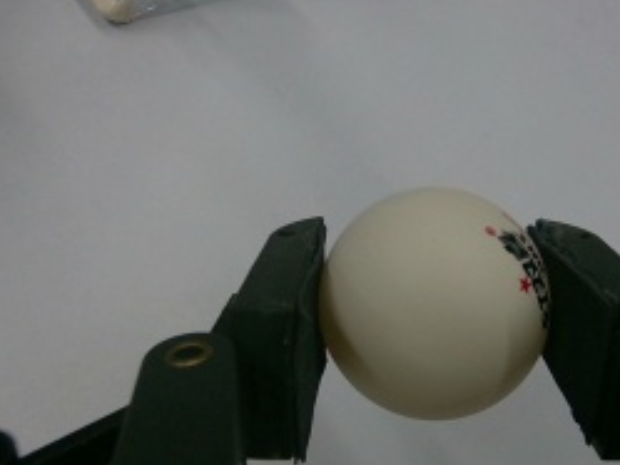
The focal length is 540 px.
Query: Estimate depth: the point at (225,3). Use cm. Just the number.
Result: 25.8
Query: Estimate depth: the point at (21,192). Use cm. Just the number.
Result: 21.0
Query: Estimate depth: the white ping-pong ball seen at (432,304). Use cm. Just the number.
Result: 7.2
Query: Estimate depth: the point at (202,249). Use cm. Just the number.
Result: 19.8
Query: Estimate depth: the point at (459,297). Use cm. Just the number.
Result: 7.1
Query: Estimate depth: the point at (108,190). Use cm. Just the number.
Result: 21.0
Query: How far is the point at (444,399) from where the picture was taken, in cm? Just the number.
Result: 7.5
